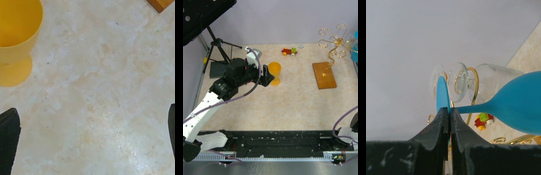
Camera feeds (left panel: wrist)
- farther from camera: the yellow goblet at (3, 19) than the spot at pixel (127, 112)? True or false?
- False
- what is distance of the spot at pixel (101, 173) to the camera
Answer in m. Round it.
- About 0.43 metres
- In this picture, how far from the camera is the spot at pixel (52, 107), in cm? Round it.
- About 44 centimetres
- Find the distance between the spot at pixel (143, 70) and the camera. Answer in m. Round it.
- About 0.50 metres
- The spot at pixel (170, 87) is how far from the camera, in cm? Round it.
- About 50 centimetres
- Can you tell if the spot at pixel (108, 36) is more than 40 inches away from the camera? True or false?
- False
